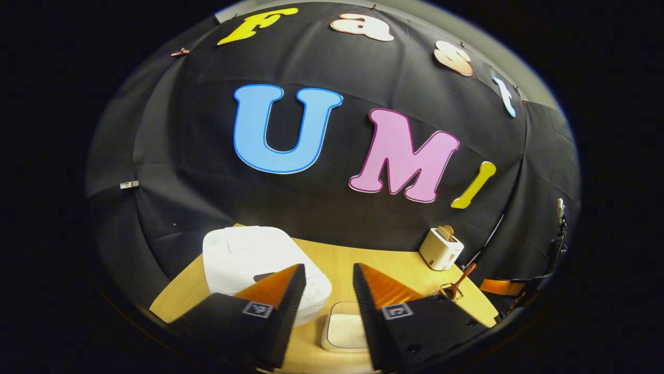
the spot at (208,252) distance from the spot at (275,165) (cm)	33.7
the spot at (286,110) camera depth (cm)	40.8
the spot at (208,252) distance to camera (cm)	27.5
shallower of the spot at (415,134) and the spot at (378,293)	spot at (378,293)
